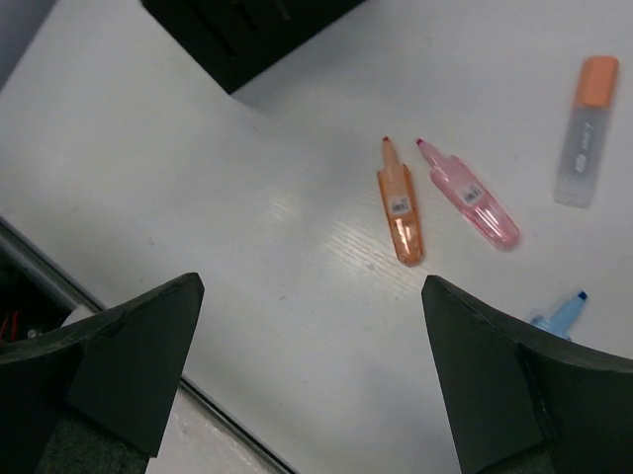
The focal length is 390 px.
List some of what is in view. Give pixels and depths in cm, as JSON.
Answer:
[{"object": "desk", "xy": [247, 197], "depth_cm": 37.8}, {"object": "pink highlighter", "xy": [470, 197], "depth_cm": 29.8}, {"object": "orange highlighter", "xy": [401, 212], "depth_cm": 31.3}, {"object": "orange-capped marker", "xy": [584, 133], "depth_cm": 29.4}]

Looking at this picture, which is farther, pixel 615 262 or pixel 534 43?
pixel 534 43

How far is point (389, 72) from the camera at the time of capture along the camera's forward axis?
0.362 metres

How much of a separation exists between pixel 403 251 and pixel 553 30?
8.89 inches

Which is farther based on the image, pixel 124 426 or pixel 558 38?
pixel 558 38

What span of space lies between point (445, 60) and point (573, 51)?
100 mm

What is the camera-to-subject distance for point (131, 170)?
438mm

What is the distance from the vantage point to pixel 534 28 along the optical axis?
327 mm

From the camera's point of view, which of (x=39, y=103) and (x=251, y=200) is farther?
(x=39, y=103)

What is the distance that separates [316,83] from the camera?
1.262 feet

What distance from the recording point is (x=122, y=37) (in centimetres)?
50.0

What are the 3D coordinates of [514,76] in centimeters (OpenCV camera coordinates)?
(15.9, -13.2, 32.2)

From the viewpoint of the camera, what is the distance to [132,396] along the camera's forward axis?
0.323ft

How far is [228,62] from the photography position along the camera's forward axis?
1.245ft

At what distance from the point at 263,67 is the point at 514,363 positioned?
0.398 metres

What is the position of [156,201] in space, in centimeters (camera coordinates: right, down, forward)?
(-18.1, -3.5, 41.5)

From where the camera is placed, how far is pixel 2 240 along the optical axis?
469 mm

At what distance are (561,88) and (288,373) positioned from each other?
0.321m
